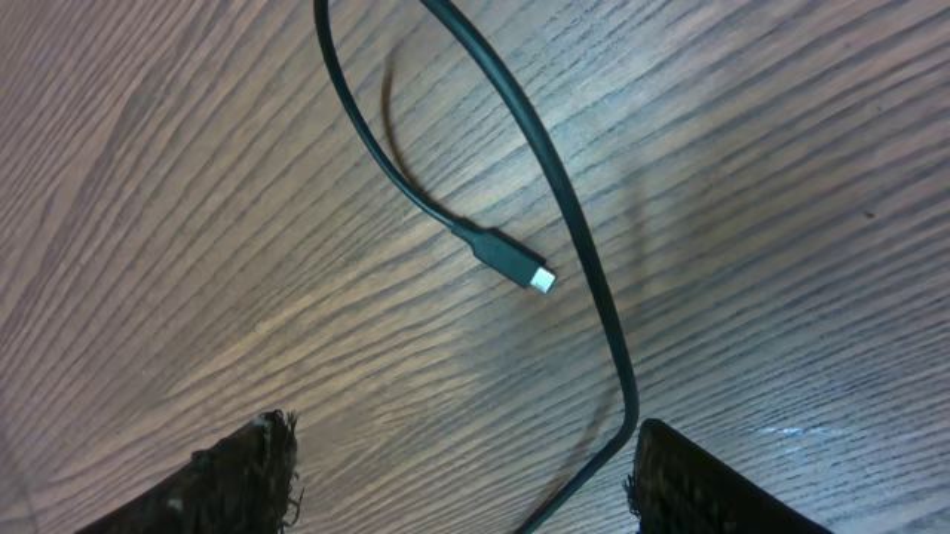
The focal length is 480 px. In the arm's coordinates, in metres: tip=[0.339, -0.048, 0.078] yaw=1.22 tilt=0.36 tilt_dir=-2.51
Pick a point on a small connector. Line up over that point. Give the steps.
Small connector: at (499, 251)
Going straight down, the gripper lands at: (543, 309)
Offset right in the picture ≈ -0.016 m
Offset up in the picture ≈ 0.022 m
Picture right, in the arm's axes = (cos(yaw), sin(yaw)) = (cos(1.22), sin(1.22)) = (0.344, 0.939)
Picture up, in the arm's axes = (-sin(yaw), cos(yaw)) = (-0.939, 0.344)
Move = offset right × picture right + offset up × picture up = -0.016 × (0.344, 0.939) + 0.022 × (-0.939, 0.344) = (-0.026, -0.007) m
Target = tip + move = (0.339, -0.048) + (-0.026, -0.007) = (0.313, -0.055) m
Distance to move = √((-0.026)² + (-0.007)²) = 0.027 m
Lined up before the move (within 0.02 m)? 0.027 ≥ 0.02, so no
